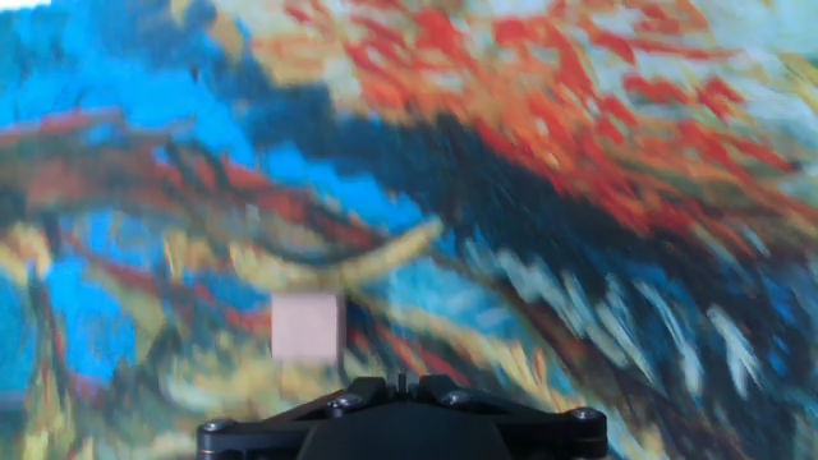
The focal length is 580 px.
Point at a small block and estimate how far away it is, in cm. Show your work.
Location: (308, 325)
Opposite edges: (272, 328), (345, 328)
Apparent size = 345 - 272 = 73 px
Real size ≈ 3.3 cm
Distance = focal length * real size / apparent size = 580 * 3.3 / 73 = 26.2 cm
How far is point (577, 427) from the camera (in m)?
0.121
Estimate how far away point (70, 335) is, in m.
0.285
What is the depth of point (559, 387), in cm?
28.7
